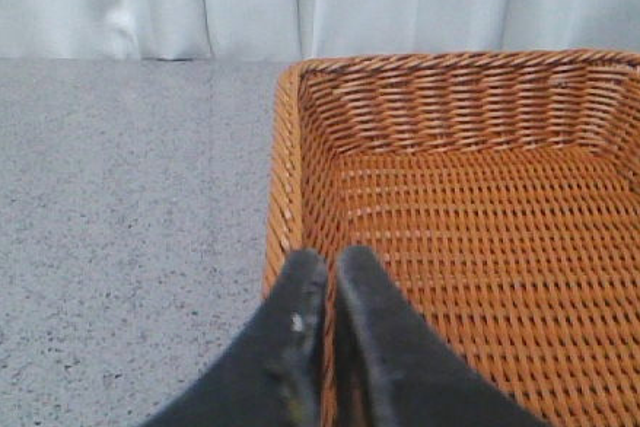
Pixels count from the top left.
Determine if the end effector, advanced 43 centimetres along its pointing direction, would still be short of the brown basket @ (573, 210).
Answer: No.
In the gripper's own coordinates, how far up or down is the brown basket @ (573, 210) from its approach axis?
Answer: Down: 11.1 centimetres.
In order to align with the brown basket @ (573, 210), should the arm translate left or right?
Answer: right
